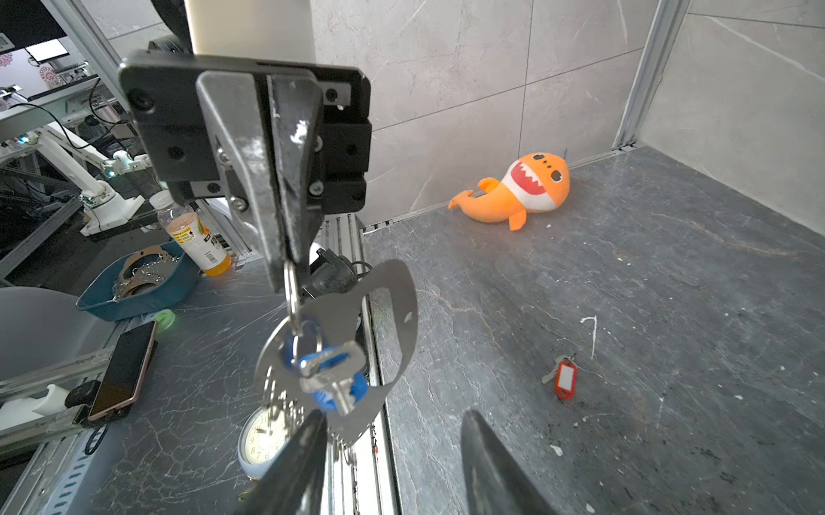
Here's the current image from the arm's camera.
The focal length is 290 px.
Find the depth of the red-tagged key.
387 millimetres
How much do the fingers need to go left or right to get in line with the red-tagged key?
right by 238 millimetres
